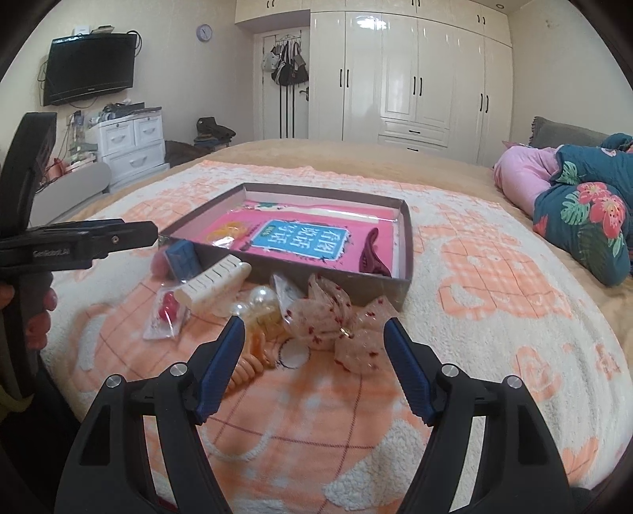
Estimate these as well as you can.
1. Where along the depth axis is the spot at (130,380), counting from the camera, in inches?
I'd estimate 5.2 inches.
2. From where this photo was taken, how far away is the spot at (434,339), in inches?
Roughly 7.1 inches.
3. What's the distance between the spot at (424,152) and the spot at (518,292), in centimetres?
Straight line: 257.7 centimetres.
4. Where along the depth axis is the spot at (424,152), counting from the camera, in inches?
Looks like 90.2 inches.
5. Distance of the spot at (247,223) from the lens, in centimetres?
It's roughly 34.9 centimetres from the lens.
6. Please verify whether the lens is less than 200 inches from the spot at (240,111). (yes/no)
yes
